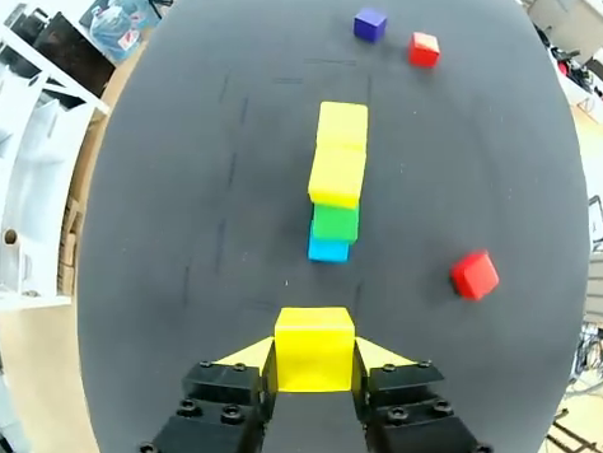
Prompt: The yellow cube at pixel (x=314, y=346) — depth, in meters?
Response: Roughly 0.097 meters from the viewpoint.

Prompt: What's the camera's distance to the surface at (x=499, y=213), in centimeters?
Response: It's about 22.3 centimeters away.

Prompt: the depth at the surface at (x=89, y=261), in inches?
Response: 10.2 inches.

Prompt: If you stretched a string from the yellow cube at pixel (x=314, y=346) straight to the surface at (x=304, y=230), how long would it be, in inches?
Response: roughly 5.9 inches

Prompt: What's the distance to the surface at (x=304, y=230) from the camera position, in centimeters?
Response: About 24.0 centimeters.

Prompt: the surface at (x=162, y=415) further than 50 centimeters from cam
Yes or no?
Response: No.

